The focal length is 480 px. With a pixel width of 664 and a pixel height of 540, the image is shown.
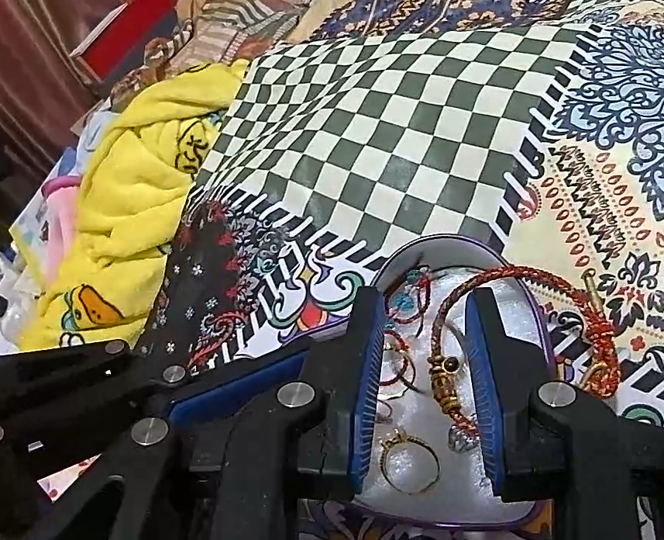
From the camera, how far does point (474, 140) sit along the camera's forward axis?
0.194m

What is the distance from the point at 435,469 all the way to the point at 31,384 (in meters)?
0.130

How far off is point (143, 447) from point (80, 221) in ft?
1.598

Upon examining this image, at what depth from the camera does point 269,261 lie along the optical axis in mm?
233

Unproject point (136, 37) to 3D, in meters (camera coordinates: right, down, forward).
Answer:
(-0.503, -0.534, 1.005)

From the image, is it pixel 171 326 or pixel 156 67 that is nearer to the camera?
pixel 171 326

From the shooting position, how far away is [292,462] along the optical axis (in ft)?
0.242

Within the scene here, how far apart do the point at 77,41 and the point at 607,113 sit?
1.802m

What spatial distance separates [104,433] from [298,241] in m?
0.133

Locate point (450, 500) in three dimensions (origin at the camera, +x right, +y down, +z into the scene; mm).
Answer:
(33, 72, 132)

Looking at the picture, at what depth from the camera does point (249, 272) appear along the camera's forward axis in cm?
23.5

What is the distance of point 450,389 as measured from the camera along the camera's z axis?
15.0 cm

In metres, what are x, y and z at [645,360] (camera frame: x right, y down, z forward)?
(0.101, 0.035, 0.133)

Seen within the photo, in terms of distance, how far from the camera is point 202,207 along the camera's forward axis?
11.42 inches

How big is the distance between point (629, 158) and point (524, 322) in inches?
3.04

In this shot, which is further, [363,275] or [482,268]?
[363,275]

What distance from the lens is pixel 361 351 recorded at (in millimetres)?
96

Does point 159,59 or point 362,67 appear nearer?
point 362,67

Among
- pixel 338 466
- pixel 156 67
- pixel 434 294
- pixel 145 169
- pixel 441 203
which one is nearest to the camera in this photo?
pixel 338 466

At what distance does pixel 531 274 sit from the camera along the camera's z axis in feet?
0.462

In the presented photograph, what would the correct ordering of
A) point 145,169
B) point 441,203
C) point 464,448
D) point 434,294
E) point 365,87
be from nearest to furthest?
point 464,448
point 434,294
point 441,203
point 365,87
point 145,169

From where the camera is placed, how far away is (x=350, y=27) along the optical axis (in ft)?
1.327

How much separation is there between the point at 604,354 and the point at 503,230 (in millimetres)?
78
